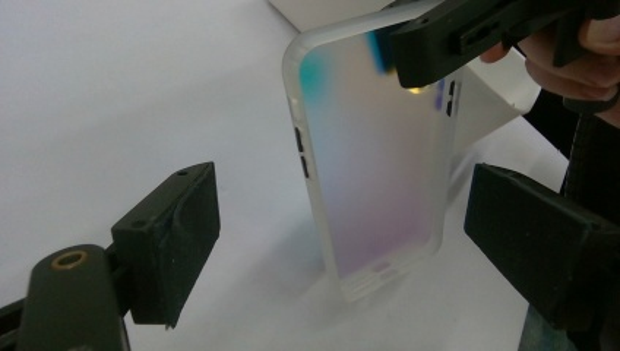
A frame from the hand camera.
Say the depth of the spot at pixel [408, 299]. Use mm. Format: JSON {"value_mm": 232}
For this image, determine the depth of the spot at pixel [345, 186]. Use mm. Format: JSON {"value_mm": 144}
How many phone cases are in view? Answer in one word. One
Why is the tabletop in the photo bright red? The tabletop isn't red; it is white or pale grey.
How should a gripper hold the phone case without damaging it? Grip it gently by its side edges, without squeezing hard enough to bend it.
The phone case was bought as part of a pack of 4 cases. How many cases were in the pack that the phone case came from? The pack contained 4 cases.
